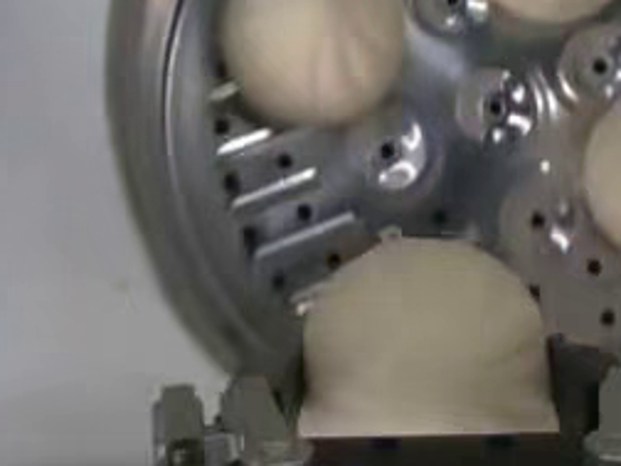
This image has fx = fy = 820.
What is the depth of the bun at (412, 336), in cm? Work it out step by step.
Actual span ≈ 6.9 cm
Edge pixels: (304, 338), (543, 334)
Span in the image = sqrt((543 - 304)^2 + (338 - 334)^2) = 239 px
Depth = focal length * actual span / span in the image = 820 * 6.9 / 239 = 23.7 cm
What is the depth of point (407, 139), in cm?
34.8
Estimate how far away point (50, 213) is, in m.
0.479
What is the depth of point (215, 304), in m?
0.274
